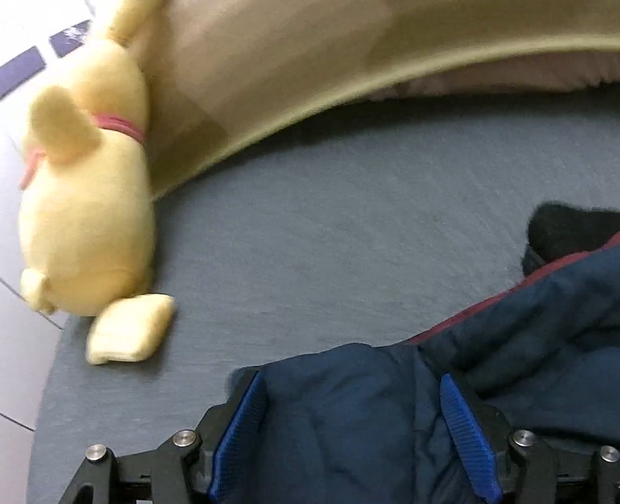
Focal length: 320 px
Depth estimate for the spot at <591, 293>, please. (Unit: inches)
3.1 in
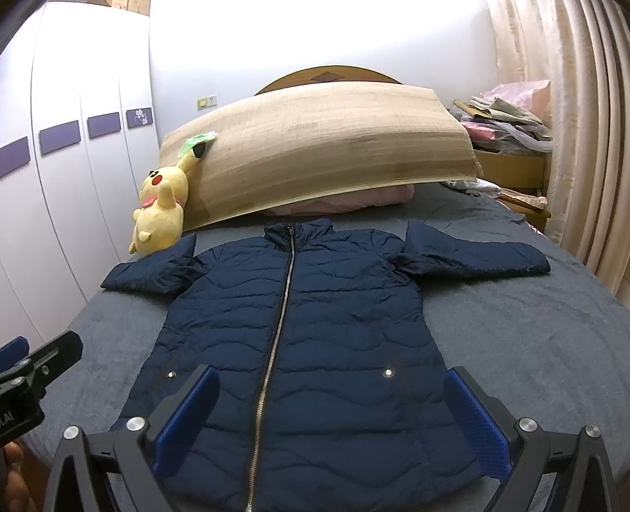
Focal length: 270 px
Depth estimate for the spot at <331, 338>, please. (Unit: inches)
14.5 in
